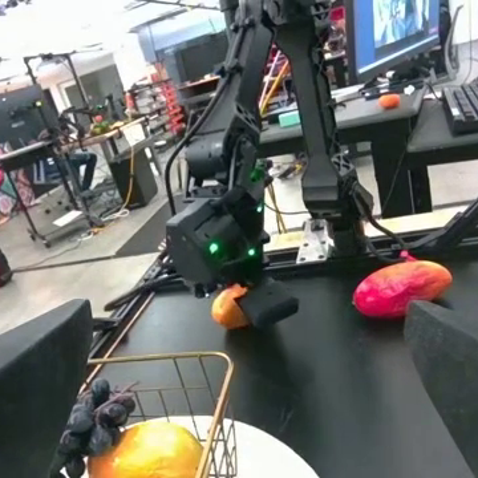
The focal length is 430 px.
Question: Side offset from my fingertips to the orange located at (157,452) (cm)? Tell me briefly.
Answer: Around 5.7 cm left.

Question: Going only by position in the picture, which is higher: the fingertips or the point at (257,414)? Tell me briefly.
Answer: The fingertips are higher in the picture.

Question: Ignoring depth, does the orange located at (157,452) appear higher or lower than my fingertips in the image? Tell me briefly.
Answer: In the image, the orange located at (157,452) appears lower than the fingertips.

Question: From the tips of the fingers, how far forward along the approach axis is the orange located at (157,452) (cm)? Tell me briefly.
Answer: 18.1 cm or so.

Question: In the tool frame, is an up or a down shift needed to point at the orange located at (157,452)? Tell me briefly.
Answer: You'd move down.

